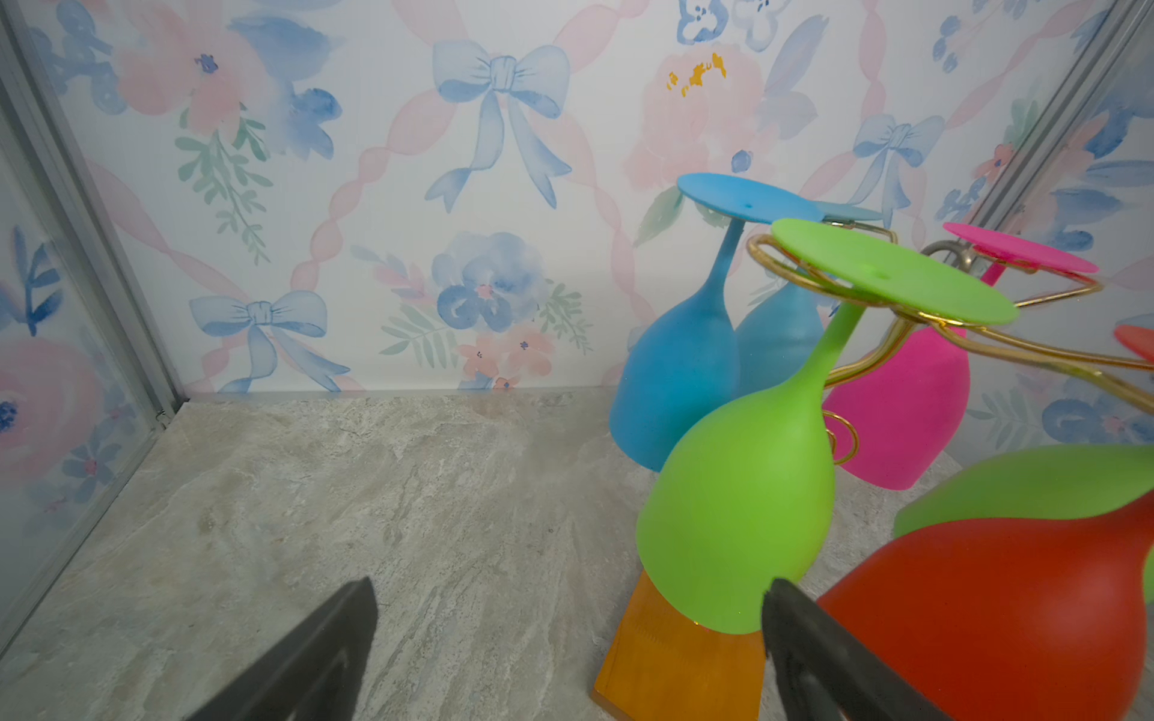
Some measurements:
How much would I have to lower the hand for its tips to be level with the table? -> 0.286 metres
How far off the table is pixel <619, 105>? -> 0.359 metres
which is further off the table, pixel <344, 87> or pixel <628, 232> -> pixel <344, 87>
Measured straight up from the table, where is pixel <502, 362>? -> 0.027 metres
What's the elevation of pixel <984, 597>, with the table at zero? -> 0.260 metres
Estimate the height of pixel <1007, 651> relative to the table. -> 0.253 metres
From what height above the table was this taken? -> 0.380 metres
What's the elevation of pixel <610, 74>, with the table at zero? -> 0.385 metres
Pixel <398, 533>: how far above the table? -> 0.000 metres
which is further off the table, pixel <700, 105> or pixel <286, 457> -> pixel <700, 105>
